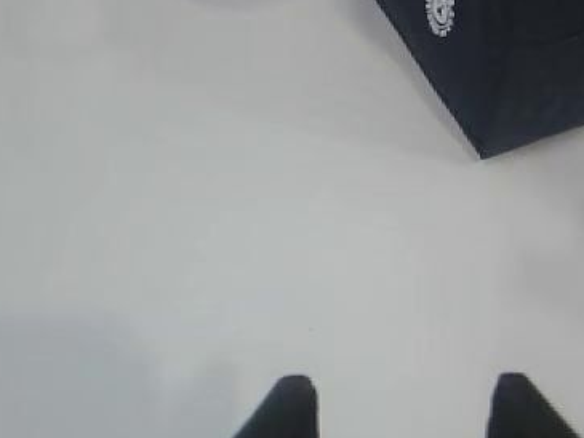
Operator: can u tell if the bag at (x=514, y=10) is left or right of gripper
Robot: right
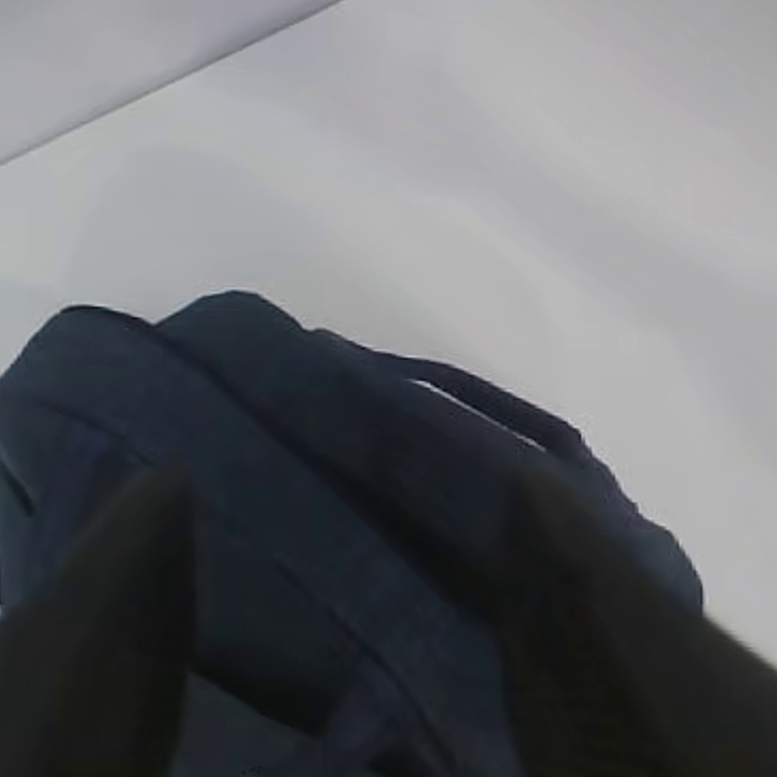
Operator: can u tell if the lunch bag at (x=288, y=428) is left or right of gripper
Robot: left
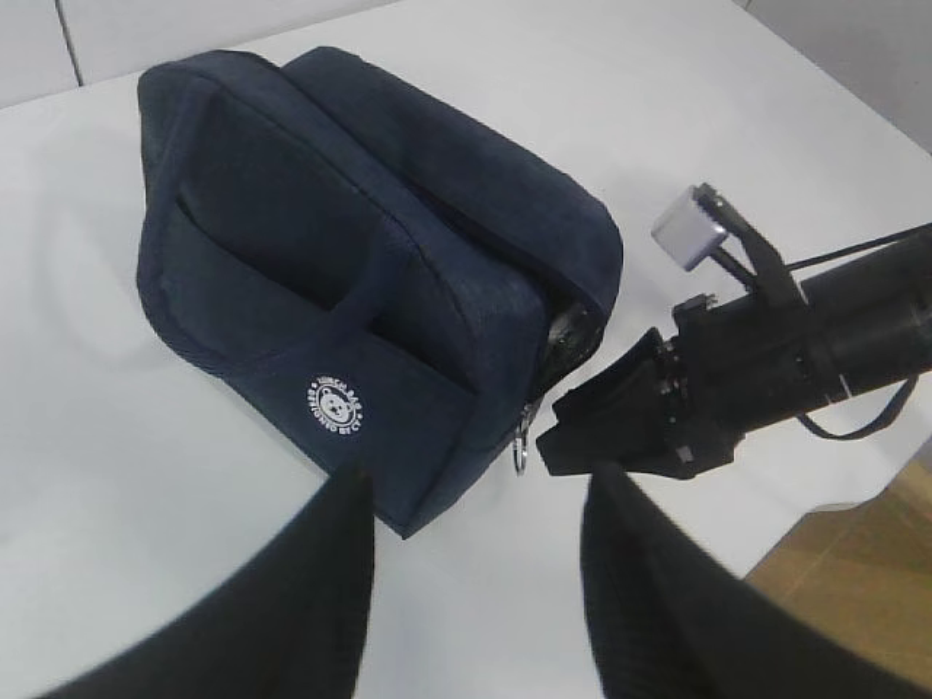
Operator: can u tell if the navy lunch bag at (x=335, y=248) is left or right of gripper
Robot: left
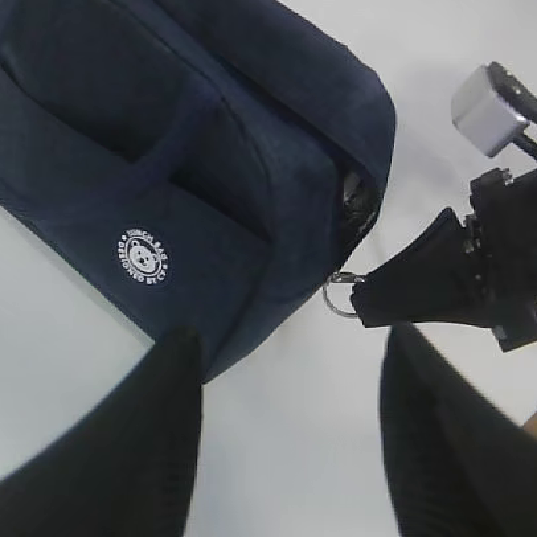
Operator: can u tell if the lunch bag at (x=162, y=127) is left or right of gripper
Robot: left
